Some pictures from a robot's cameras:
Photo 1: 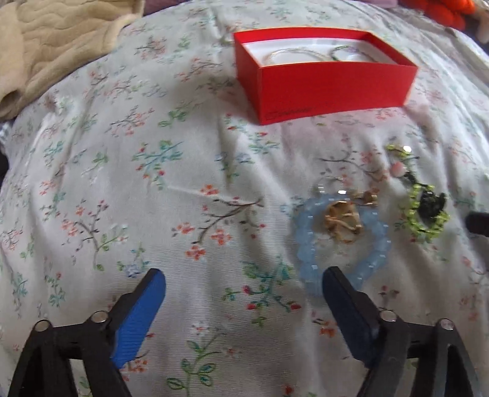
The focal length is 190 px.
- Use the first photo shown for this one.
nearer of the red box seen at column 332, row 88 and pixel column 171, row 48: the red box seen at column 332, row 88
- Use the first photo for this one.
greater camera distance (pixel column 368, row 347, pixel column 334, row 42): pixel column 334, row 42
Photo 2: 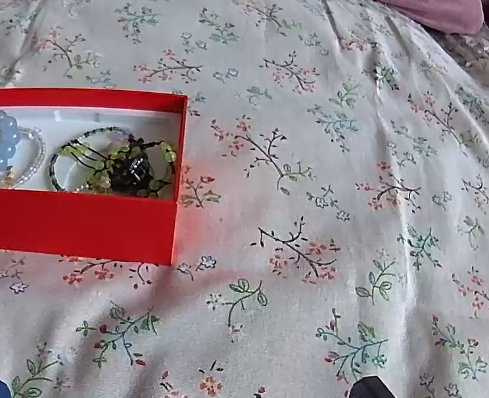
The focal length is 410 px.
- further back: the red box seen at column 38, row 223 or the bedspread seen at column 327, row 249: the bedspread
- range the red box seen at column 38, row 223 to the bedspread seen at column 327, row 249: 18cm
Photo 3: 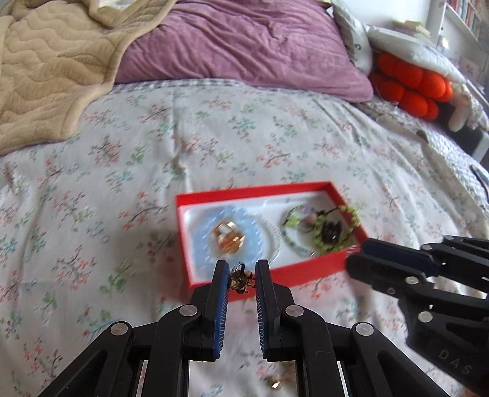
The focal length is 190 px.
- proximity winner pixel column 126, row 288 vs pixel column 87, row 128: pixel column 126, row 288
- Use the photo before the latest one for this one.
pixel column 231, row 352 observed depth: 20cm
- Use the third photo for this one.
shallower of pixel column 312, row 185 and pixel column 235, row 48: pixel column 312, row 185
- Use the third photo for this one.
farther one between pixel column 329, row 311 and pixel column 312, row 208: pixel column 312, row 208
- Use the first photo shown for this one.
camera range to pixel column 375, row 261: 12cm
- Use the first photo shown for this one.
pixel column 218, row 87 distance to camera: 21cm
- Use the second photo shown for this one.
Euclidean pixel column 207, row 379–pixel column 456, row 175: 28cm
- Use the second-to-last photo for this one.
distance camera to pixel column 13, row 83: 31cm
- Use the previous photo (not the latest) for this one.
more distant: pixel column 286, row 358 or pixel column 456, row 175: pixel column 456, row 175
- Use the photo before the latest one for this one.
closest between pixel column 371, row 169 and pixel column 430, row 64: pixel column 371, row 169
